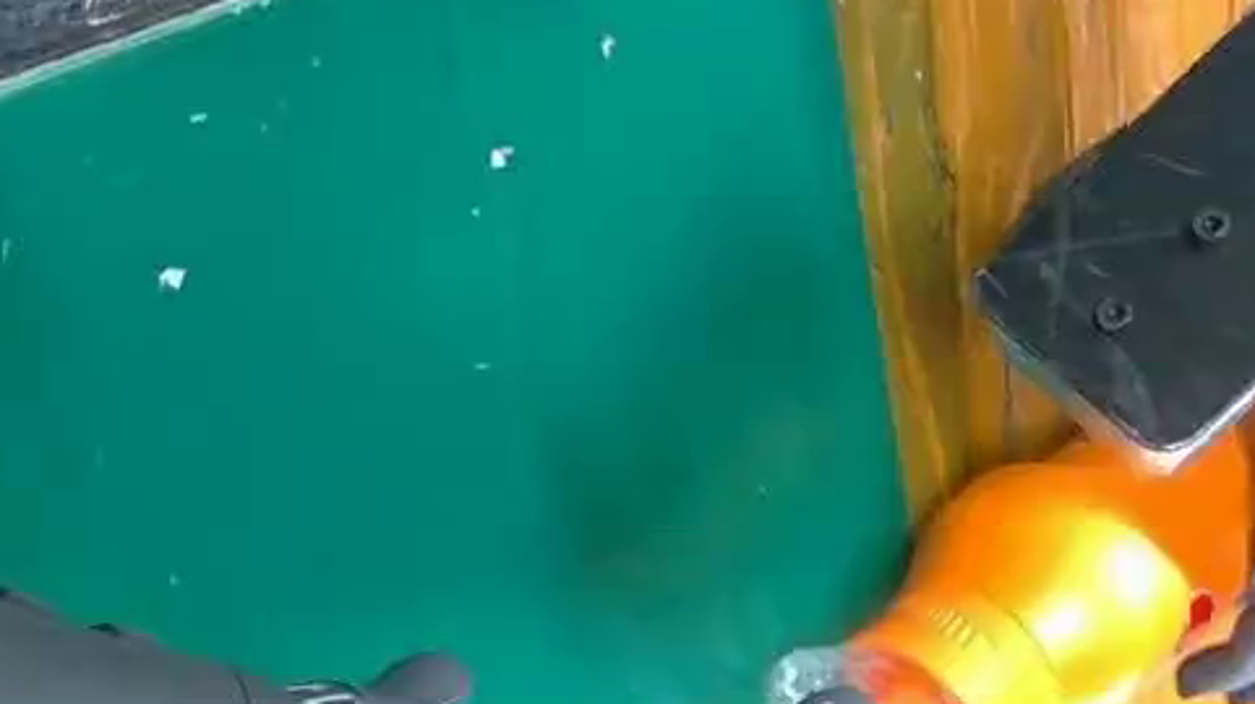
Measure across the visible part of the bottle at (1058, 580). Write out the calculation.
Physical span ≈ 6.8 cm
Edge pixels: (976, 480), (1139, 678)
Span in pixels = √((1139 - 976)² + (678 - 480)²) = 256 px
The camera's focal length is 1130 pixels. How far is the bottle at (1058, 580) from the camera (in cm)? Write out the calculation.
Distance from the camera = focal length · physical span / span in pixels = 1130 · 6.8 / 256 = 30.0 cm
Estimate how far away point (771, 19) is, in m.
0.257
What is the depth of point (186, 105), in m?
0.188
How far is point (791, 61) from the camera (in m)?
0.265
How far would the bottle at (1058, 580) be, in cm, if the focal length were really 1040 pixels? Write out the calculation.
Distance from the camera = focal length · physical span / span in pixels = 1040 · 6.8 / 256 = 27.6 cm
